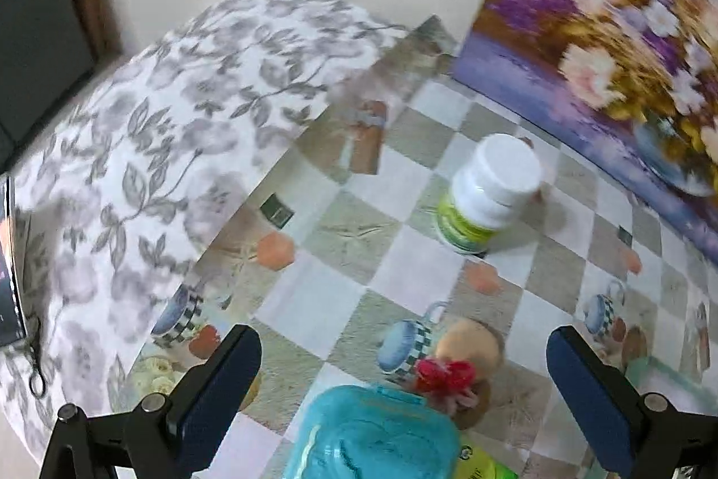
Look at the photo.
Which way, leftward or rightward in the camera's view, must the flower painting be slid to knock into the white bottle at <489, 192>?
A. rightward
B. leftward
B. leftward

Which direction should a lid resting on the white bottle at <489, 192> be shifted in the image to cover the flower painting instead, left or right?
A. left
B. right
B. right

